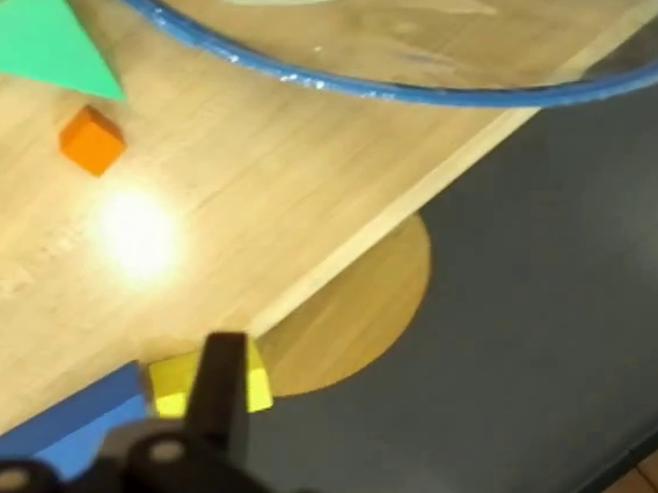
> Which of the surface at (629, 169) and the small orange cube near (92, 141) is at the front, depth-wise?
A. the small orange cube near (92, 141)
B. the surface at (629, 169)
A. the small orange cube near (92, 141)
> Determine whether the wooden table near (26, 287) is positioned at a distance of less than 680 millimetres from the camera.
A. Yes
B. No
A. Yes
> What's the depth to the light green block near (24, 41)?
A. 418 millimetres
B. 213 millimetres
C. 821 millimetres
A. 418 millimetres
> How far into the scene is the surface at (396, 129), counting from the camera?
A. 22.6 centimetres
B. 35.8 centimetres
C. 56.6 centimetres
C. 56.6 centimetres
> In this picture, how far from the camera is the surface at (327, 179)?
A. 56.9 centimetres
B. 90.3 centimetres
A. 56.9 centimetres
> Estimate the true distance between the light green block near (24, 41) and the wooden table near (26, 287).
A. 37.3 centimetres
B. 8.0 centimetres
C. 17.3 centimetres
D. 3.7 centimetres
C. 17.3 centimetres
